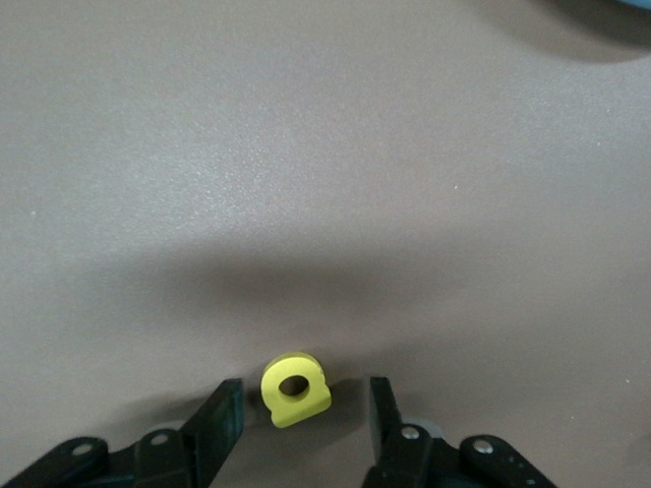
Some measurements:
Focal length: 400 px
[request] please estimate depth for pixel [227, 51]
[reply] 147 mm.
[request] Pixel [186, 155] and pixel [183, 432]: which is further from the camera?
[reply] Pixel [186, 155].
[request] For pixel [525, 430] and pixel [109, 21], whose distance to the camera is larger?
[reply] Pixel [525, 430].
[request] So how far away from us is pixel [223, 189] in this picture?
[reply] 149 mm.
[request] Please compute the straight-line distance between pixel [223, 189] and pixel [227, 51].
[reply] 52 mm.
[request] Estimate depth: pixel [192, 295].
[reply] 149 mm.
